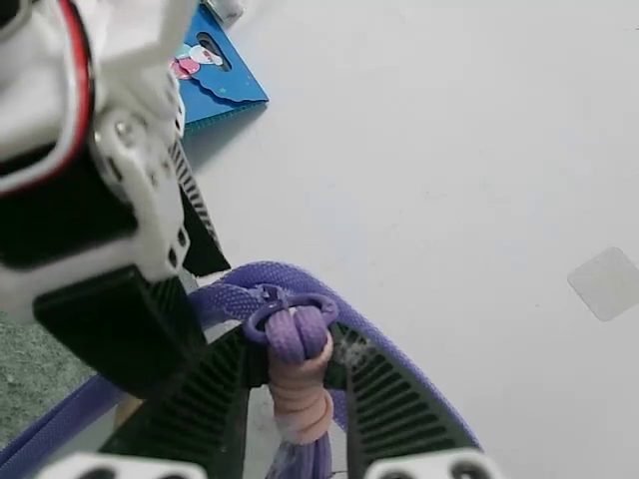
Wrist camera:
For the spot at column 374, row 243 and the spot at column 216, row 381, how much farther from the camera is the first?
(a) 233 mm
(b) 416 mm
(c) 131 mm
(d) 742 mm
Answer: (b) 416 mm
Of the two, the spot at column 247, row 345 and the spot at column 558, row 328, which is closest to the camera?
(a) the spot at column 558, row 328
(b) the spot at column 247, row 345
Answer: (b) the spot at column 247, row 345
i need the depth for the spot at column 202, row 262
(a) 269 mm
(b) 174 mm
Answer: (b) 174 mm
